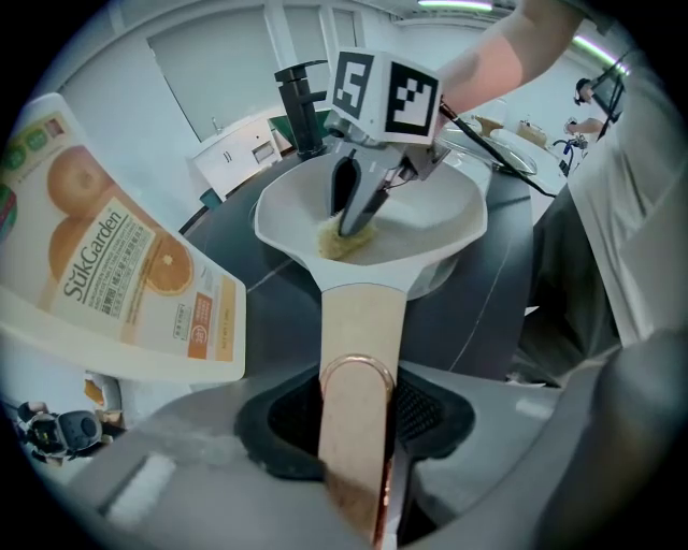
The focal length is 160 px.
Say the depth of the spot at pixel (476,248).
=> 158 mm.
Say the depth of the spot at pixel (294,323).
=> 140 mm.
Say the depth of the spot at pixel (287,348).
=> 130 mm.
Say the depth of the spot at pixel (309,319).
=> 140 mm.
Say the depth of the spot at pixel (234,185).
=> 1644 mm.
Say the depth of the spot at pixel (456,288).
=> 142 mm.
